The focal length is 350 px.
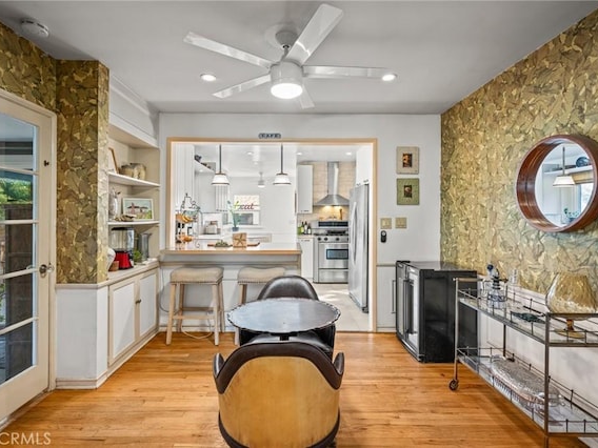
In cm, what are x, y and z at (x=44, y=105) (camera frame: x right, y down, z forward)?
(-187, -87, 255)

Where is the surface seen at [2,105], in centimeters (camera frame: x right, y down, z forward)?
(-187, -75, 219)

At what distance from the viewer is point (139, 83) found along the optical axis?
310cm

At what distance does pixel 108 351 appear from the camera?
2864mm

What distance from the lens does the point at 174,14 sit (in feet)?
6.71

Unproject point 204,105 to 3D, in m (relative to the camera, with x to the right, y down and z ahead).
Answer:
(-1.00, -1.26, 3.67)

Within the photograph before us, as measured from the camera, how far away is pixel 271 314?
2100 millimetres

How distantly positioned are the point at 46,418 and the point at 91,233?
50.2 inches

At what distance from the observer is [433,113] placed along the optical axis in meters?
3.93

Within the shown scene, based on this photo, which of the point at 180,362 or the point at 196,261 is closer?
the point at 180,362

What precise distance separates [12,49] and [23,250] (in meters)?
1.33

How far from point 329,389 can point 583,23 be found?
2529 mm

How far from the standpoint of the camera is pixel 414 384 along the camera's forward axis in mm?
2778

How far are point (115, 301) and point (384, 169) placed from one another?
3.04 meters

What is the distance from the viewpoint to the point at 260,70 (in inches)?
111

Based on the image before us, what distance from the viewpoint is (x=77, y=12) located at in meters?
2.03

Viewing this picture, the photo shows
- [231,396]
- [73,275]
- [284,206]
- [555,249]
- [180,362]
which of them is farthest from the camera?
[284,206]

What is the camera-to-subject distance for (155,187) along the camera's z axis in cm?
392

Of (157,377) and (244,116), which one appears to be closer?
(157,377)

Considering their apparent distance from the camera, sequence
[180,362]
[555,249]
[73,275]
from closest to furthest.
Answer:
1. [555,249]
2. [73,275]
3. [180,362]

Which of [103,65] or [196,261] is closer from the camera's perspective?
[103,65]

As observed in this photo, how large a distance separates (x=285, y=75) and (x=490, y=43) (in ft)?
4.86

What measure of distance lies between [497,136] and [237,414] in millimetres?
2869
